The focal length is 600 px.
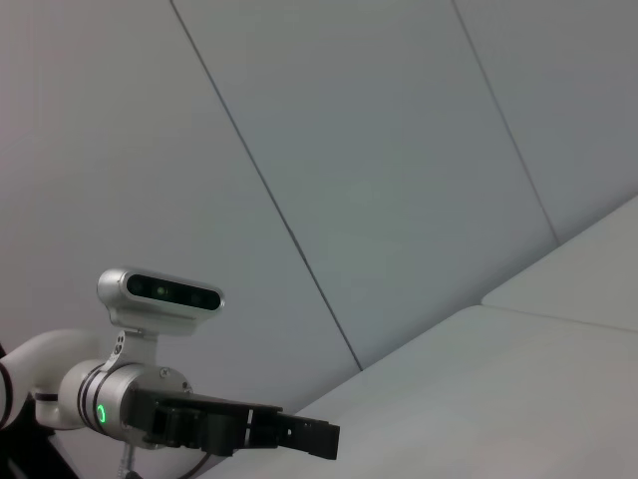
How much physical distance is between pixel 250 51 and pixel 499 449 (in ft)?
1.932

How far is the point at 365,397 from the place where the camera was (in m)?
0.784

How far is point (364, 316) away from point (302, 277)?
0.371 feet

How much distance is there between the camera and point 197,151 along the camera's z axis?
0.817m

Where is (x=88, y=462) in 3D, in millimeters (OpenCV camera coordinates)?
(-308, 286, 794)

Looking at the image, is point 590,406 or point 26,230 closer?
point 590,406

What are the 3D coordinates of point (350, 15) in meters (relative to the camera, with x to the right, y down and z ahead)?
(0.036, -0.324, 0.866)

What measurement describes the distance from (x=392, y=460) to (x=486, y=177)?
495 millimetres

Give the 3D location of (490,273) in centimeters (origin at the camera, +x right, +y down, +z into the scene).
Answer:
(26.1, 4.9, 95.2)

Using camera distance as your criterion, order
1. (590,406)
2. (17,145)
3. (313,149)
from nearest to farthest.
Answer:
(590,406) < (17,145) < (313,149)

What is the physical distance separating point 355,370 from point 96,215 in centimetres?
42.3

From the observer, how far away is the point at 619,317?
667 millimetres

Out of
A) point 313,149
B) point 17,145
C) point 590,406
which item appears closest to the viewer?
point 590,406

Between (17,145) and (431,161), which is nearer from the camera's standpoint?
(17,145)

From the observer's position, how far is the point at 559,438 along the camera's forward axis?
524 mm

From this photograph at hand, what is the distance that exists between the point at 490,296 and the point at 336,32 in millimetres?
445

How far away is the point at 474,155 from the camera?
36.77 inches

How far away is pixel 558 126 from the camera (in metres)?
0.971

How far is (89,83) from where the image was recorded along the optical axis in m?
0.774

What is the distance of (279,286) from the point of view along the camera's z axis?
86.0cm

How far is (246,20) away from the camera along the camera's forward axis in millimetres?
826

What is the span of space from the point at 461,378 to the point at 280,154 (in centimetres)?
38.7
